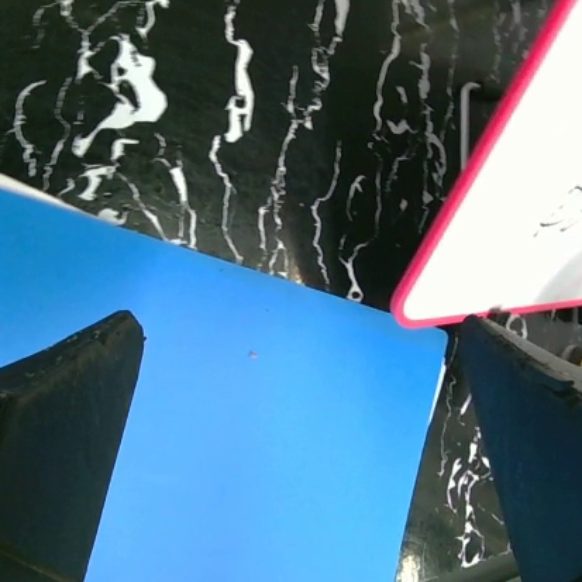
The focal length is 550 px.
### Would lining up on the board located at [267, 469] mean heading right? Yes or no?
No.

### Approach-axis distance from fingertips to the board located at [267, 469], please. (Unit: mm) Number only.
19

